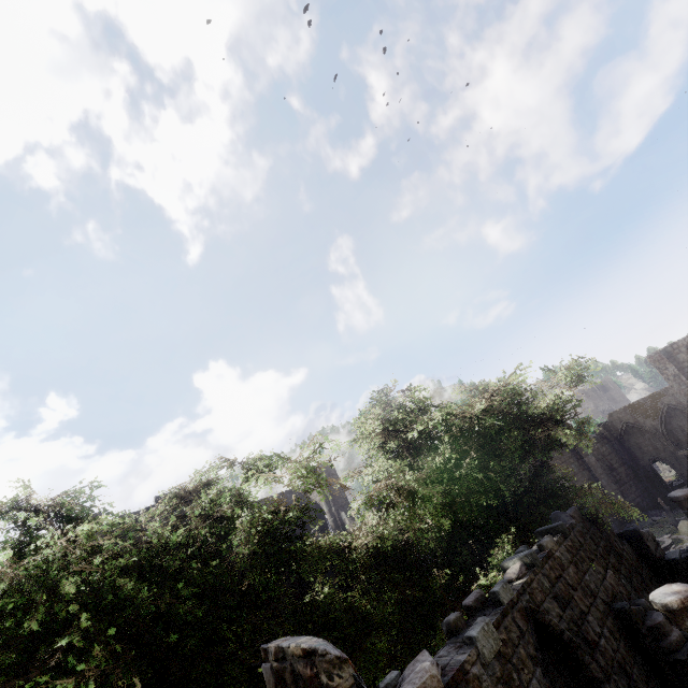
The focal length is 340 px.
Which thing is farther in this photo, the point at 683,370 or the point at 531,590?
the point at 683,370

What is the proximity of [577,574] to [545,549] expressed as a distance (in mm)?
1096

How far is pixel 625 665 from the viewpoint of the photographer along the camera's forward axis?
7.59 metres

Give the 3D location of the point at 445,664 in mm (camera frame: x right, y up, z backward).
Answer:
(1557, -4919, -5273)

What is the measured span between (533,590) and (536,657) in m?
1.33

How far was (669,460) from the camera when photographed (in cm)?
3462

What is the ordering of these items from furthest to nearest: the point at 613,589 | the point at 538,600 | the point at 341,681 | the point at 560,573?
1. the point at 613,589
2. the point at 560,573
3. the point at 538,600
4. the point at 341,681

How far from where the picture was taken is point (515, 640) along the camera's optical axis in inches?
240

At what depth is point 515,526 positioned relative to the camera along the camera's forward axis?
11.8m

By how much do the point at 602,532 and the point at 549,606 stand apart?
5.58 m

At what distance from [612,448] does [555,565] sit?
37323 mm

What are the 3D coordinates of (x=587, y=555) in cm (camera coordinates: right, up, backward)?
(684, -593, -966)

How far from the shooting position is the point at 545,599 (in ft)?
24.1

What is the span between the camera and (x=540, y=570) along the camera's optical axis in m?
7.89

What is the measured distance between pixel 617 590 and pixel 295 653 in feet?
33.4

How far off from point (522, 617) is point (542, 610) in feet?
2.77

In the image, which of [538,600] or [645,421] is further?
[645,421]

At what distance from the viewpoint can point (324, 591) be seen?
10852mm

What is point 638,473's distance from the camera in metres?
35.3

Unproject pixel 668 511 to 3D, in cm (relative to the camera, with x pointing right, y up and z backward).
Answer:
(2431, -1254, -2580)

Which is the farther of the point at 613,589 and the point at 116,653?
the point at 613,589

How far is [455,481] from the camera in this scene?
1085 cm

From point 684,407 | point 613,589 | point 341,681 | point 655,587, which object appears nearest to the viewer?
point 341,681
